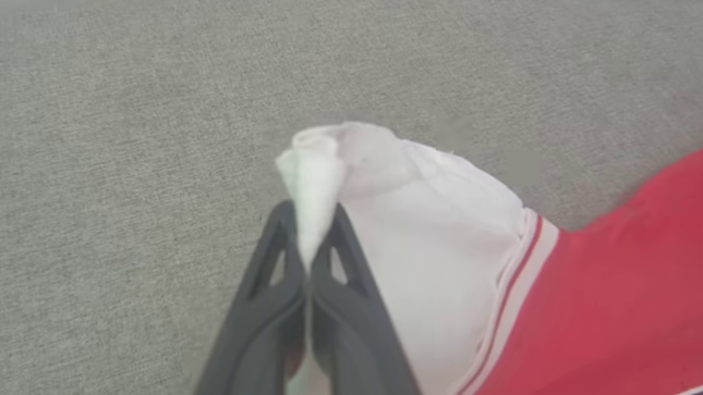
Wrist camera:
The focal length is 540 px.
how far away is point (12, 95) from the camera in this shot
10.3 inches
How much distance separates the camera from point (681, 276)?
9.7 inches
What distance is point (509, 13) from the camera at?
13.6 inches
What depth does the camera see point (303, 29) at?
12.4 inches
